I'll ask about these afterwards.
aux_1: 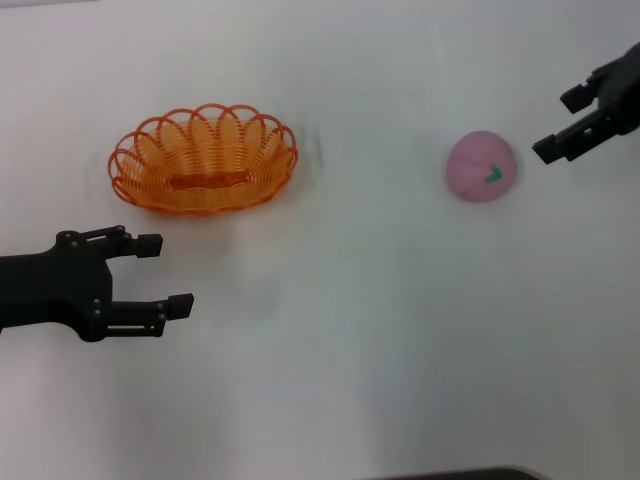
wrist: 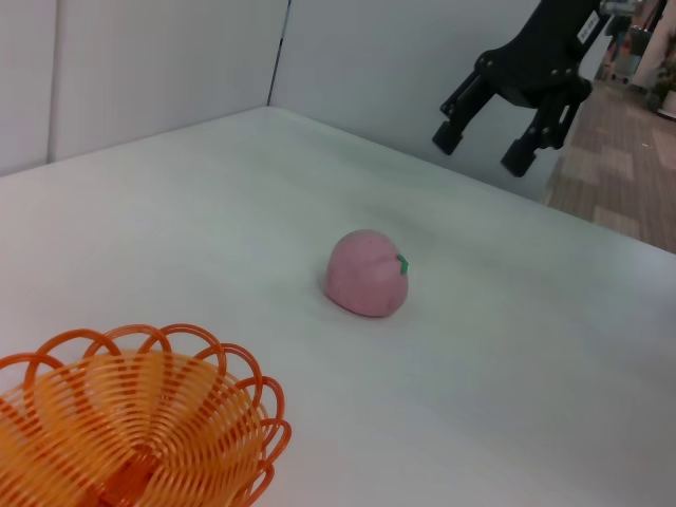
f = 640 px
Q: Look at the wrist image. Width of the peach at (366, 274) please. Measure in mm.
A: The width of the peach at (366, 274) is 57 millimeters.
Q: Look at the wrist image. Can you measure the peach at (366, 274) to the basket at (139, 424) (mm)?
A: The peach at (366, 274) and the basket at (139, 424) sit about 186 millimeters from each other.
